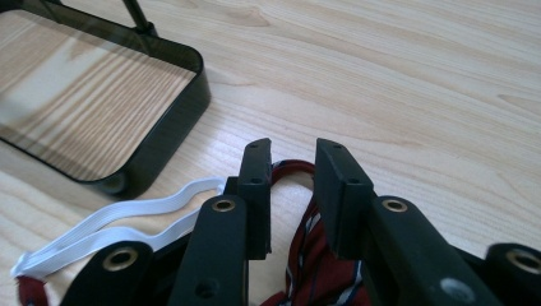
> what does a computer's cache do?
it keeps often-used data close at hand so the computer can get to it faster.
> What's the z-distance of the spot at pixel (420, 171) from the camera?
16.0 cm
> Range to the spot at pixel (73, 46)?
20.2 cm
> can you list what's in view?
there's a dark see-through tray or basket, a white strap, some dark red striped fabric and black gripper fingers over a wooden surface.
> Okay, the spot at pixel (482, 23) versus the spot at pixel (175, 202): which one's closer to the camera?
the spot at pixel (175, 202)
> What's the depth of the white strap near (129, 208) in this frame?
14.7 cm
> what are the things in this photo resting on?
a light wooden surface
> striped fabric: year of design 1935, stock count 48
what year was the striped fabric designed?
1935
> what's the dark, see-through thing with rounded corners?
it looks like a shallow tray or basket with a handle.
